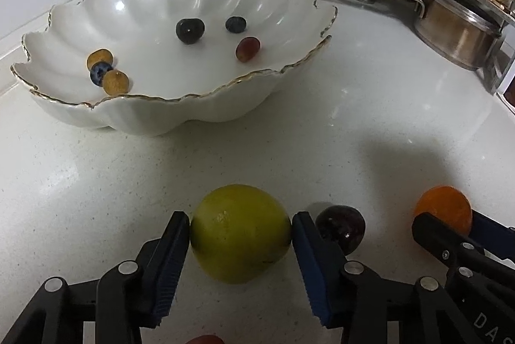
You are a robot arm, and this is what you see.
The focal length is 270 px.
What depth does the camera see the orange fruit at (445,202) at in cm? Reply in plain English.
The camera's distance to the orange fruit at (445,202) comes out to 12.3 centimeters.

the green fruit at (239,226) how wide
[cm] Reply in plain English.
A gripper closing on the green fruit at (239,226) needs an opening of about 4.4 centimeters.

